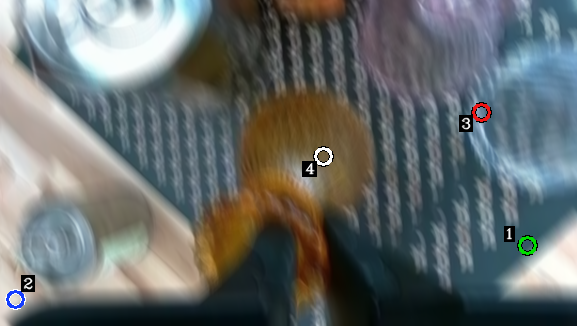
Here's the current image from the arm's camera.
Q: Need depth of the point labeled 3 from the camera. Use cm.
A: roughly 16.8 centimetres
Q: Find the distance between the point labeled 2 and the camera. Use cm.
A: roughly 40.1 centimetres
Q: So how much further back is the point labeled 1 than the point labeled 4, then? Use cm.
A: roughly 4.4 centimetres
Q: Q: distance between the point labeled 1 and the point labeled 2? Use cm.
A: roughly 51.4 centimetres
